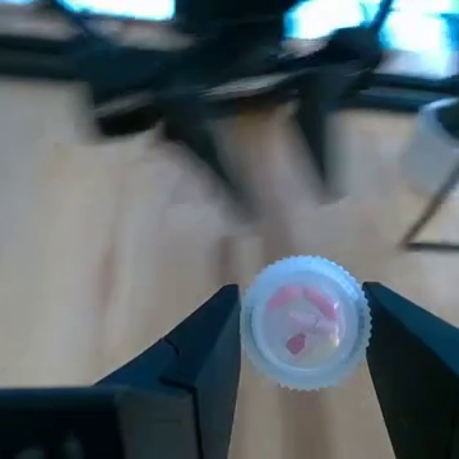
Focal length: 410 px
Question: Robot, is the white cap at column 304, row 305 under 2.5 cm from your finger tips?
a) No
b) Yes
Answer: b

